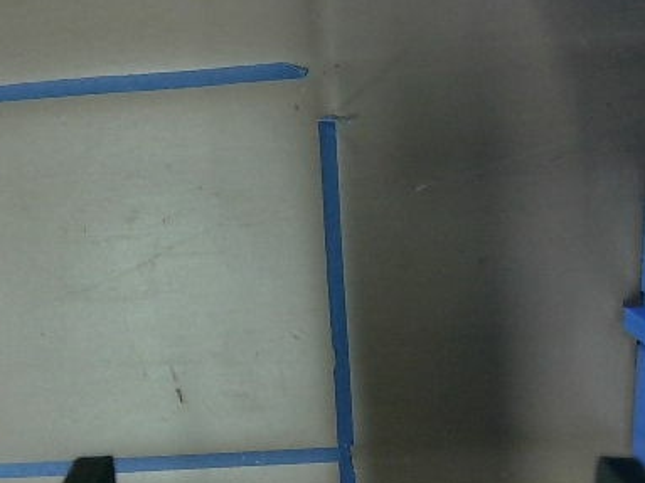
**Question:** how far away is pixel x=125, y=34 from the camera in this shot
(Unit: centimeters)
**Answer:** 45.2

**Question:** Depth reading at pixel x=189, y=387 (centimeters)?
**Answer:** 49.1

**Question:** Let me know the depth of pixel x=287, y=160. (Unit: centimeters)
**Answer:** 46.6

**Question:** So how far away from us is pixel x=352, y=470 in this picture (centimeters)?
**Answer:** 50.0

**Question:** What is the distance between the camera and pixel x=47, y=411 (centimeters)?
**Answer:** 49.4

